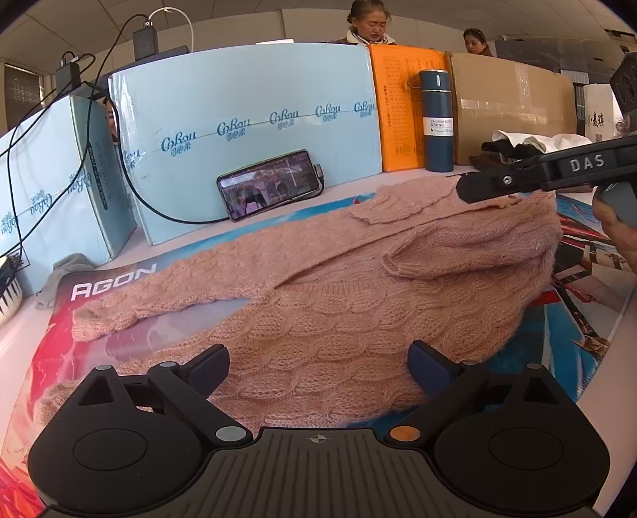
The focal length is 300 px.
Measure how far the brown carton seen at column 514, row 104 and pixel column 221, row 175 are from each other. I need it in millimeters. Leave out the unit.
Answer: 680
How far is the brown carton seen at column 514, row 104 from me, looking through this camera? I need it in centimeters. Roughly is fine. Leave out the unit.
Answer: 52
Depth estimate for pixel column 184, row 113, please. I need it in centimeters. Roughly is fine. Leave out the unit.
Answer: 35
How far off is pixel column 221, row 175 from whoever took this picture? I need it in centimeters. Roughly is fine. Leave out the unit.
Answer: 41
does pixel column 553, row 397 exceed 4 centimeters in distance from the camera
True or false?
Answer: True.
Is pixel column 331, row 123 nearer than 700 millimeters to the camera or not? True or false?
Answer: True.
